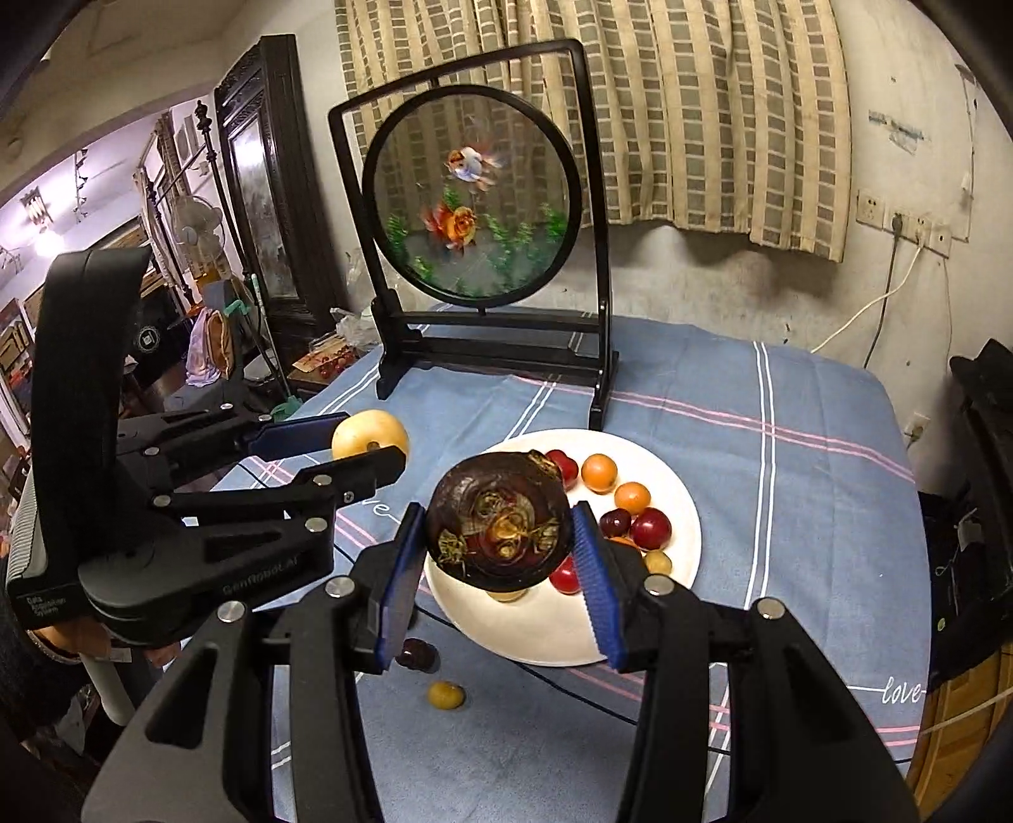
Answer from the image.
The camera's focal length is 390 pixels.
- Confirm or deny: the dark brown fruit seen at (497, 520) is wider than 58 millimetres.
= no
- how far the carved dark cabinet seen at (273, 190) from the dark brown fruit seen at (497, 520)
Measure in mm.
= 1706
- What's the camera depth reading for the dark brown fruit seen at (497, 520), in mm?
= 106
